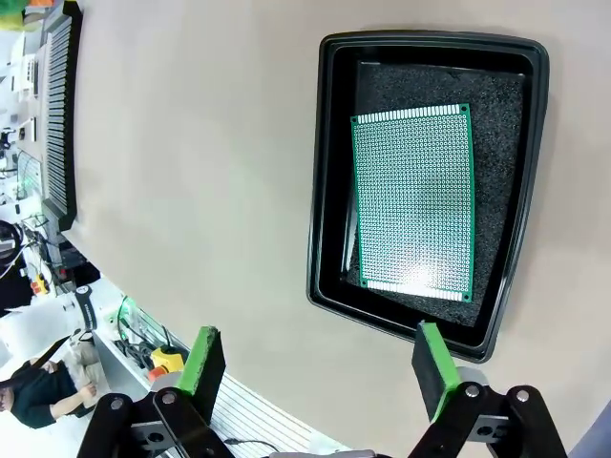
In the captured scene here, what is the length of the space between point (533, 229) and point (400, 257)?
0.090 metres

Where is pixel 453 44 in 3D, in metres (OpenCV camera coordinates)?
(0.081, -0.106, 0.156)

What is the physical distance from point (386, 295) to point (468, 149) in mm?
117

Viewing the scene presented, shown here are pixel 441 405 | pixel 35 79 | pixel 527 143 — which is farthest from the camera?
pixel 35 79

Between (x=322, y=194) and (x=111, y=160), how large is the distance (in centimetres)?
40.6

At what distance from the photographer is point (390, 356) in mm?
258

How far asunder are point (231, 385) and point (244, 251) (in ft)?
1.561

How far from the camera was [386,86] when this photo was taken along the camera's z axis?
0.675 feet

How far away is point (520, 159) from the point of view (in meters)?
0.159

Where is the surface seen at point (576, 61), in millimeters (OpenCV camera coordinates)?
(155, -101, 135)

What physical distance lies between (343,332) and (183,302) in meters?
0.238

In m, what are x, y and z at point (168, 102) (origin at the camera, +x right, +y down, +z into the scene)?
(-0.158, -0.153, 0.351)

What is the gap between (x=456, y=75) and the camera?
0.579ft

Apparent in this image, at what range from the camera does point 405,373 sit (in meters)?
0.254

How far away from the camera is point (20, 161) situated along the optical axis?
1.747 m

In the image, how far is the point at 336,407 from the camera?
30.8cm

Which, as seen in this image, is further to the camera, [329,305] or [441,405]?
[329,305]

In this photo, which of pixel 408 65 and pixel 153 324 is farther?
pixel 153 324

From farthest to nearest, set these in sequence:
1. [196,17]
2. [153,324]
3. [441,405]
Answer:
[153,324], [196,17], [441,405]

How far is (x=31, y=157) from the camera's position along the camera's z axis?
1.476 meters

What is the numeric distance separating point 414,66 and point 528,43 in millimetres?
76

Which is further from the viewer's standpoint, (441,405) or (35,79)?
(35,79)

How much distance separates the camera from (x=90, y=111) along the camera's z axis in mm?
493
